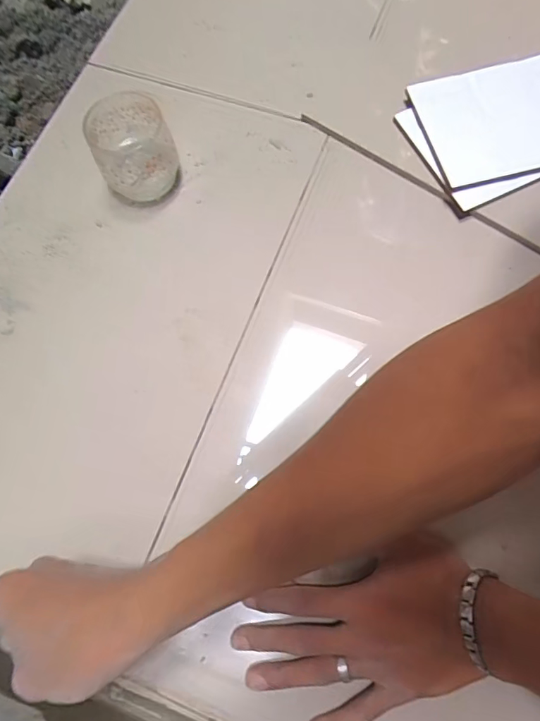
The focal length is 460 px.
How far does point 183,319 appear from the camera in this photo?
43.2 centimetres

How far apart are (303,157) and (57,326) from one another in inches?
11.98

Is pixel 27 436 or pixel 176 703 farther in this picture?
pixel 27 436

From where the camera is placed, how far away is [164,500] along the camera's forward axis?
1.244 ft

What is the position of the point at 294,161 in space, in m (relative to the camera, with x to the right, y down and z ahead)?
(0.026, -0.210, 0.485)

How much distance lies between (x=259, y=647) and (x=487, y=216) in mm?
423

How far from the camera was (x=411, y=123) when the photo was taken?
1.548 feet

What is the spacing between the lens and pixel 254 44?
1.910 feet

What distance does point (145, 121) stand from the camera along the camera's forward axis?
0.462 metres

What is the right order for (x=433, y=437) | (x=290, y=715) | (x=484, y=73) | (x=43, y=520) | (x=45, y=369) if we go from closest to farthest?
(x=433, y=437) < (x=290, y=715) < (x=43, y=520) < (x=45, y=369) < (x=484, y=73)

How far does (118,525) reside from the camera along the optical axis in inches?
14.78

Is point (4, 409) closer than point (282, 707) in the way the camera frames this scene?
No

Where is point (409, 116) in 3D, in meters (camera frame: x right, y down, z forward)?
(0.143, -0.251, 0.473)

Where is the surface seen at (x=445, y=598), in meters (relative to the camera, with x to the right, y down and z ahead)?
(0.120, 0.164, 0.316)

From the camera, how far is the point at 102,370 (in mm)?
420

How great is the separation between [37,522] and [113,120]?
38.0 centimetres

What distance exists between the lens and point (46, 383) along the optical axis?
1.382ft

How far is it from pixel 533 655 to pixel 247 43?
0.676m

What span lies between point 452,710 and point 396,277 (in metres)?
0.356

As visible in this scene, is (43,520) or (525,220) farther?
(525,220)

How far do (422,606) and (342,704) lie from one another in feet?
0.307

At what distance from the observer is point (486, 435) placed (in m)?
0.220

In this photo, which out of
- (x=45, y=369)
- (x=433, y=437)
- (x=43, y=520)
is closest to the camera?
(x=433, y=437)
